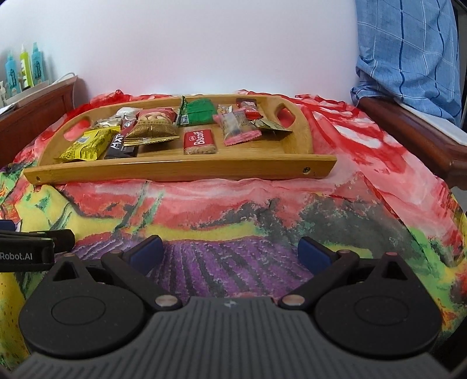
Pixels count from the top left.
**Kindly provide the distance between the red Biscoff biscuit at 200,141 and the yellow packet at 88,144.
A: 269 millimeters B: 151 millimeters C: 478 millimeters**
B

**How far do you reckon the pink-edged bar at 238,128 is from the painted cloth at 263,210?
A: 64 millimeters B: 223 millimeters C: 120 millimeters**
C

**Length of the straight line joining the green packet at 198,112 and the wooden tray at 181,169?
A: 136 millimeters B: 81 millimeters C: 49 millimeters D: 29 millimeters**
A

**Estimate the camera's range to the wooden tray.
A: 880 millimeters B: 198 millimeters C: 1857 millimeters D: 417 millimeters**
B

